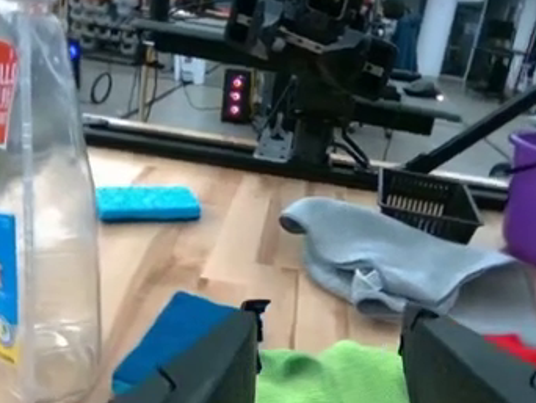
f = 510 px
Query: Align with the dark blue sponge at [191, 315]: left or right?
Result: left
Query: What's the left-right separation from the fingertips to the grey cloth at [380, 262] in millimetres? Leave out the unit. Positive means left.
Result: -71
Query: How far away along the pointing direction is the dark blue sponge at [191, 315] from the gripper fingertips in millimetres? Leave out the unit.
Result: 225
Query: how much further does the gripper need to advance to be level with the grey cloth
Use millimetres. Leave out the unit.
Result: 324
